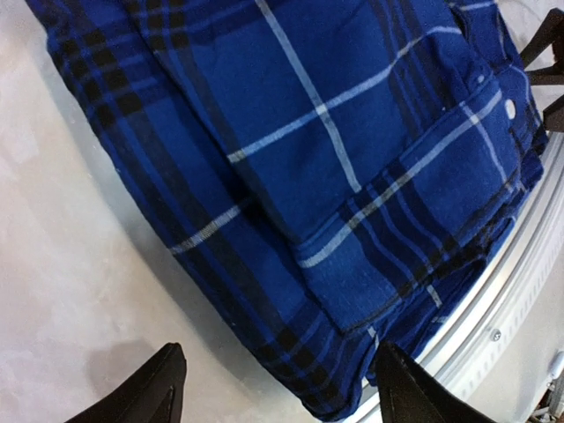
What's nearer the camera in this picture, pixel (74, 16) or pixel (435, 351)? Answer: pixel (74, 16)
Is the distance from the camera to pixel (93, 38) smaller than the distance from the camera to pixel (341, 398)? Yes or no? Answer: yes
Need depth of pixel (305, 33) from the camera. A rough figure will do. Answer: 10 centimeters
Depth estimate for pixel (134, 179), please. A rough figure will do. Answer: 8 centimeters
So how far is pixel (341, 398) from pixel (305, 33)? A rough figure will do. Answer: 14 centimeters
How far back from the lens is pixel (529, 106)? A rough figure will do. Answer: 15 centimeters
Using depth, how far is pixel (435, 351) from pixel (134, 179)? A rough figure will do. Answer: 20 centimeters
